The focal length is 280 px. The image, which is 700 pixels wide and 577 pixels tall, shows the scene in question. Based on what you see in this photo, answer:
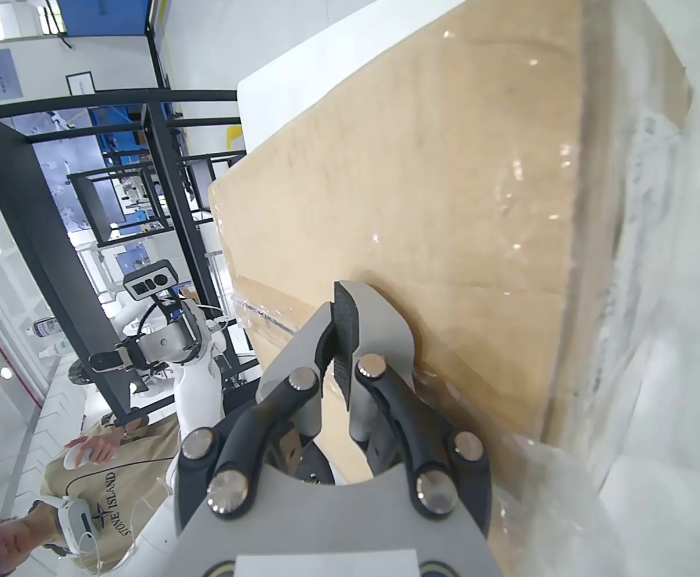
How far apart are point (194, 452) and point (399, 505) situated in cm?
4.8

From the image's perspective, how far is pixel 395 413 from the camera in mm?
74

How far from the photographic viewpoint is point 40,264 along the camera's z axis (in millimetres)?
521

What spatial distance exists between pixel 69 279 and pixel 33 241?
5.74 inches

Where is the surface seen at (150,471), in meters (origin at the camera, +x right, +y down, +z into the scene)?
(-0.563, 0.520, 0.755)

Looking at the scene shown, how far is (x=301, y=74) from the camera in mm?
353

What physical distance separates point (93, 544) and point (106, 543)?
0.03 m

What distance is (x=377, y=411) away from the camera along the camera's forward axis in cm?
8.0

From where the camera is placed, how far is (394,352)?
0.09 metres

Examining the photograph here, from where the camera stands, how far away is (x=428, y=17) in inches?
7.94

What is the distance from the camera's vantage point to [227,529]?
0.167 ft

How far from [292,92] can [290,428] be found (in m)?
0.45

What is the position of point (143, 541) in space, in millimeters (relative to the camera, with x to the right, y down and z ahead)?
(-368, 453, 459)

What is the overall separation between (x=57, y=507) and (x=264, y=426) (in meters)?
1.09

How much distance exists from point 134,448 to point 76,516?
20.2 centimetres

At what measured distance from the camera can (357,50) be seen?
10.53 inches

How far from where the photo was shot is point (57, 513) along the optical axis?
64.7 centimetres

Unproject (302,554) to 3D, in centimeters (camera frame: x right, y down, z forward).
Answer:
(-0.9, 4.9, 5.0)
